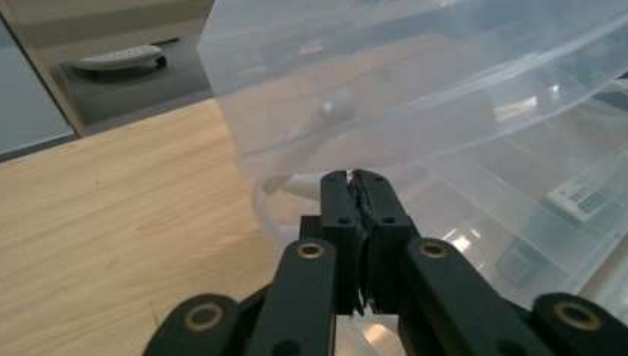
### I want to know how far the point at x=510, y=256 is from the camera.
30.4 centimeters or so.

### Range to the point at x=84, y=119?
Maybe 146.2 centimeters.

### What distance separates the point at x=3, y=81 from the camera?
It's roughly 105.9 centimeters from the lens.

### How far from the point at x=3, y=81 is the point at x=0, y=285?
~114.5 centimeters

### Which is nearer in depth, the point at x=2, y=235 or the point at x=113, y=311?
The point at x=113, y=311 is closest.

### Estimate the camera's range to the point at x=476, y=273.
I'd say 6.5 centimeters.

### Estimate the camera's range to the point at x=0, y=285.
Somewhere near 27.4 centimeters.

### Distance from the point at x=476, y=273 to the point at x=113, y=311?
Looks like 28.7 centimeters.

